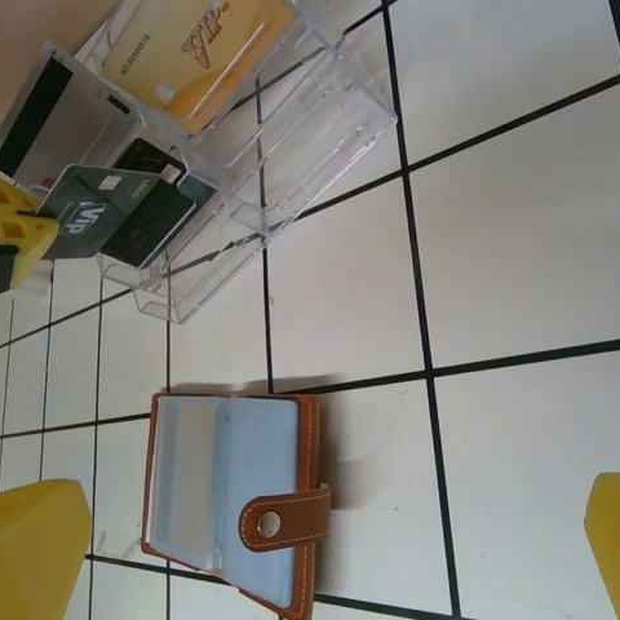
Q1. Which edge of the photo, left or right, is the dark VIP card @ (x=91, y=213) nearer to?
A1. Left.

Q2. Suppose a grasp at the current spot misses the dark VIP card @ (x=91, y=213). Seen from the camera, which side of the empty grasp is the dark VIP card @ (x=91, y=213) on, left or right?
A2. Left.

